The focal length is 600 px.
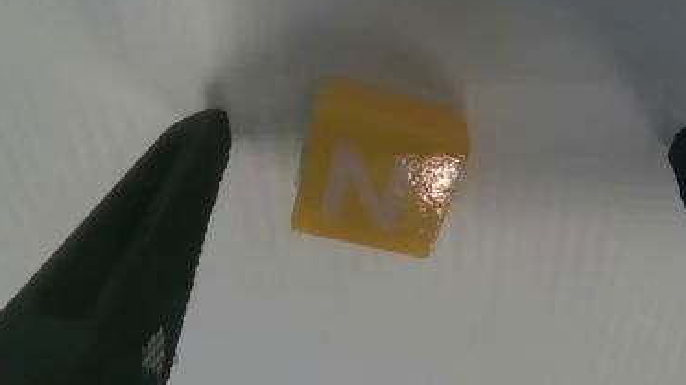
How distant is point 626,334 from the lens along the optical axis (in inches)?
6.02

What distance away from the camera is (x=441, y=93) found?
120 millimetres

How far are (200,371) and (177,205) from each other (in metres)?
0.087

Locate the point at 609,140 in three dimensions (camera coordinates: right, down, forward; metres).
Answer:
(0.057, -0.011, 0.122)

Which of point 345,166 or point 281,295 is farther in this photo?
point 281,295

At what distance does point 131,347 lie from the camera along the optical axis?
88 mm

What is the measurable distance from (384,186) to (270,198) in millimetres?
33

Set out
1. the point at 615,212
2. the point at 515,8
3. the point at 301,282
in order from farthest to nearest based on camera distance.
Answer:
the point at 301,282 > the point at 615,212 > the point at 515,8

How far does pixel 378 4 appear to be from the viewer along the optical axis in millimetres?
112

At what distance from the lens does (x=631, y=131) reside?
12.1 centimetres

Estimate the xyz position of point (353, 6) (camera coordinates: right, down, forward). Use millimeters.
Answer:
(2, -35, 113)

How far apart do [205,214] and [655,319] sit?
11.5 centimetres

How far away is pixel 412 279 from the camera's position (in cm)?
14.9

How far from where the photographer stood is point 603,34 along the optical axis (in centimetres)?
11.0

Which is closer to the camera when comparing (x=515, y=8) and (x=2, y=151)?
(x=515, y=8)

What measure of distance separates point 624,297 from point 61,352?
126mm

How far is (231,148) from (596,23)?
79 millimetres

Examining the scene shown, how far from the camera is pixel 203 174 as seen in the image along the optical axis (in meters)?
0.114

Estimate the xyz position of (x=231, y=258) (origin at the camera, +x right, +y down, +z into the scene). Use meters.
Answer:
(-0.027, 0.016, 0.150)

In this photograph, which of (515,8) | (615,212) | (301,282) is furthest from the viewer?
(301,282)

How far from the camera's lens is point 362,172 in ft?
0.376

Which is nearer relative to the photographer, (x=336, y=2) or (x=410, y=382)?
(x=336, y=2)

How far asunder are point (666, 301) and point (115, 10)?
0.143 metres
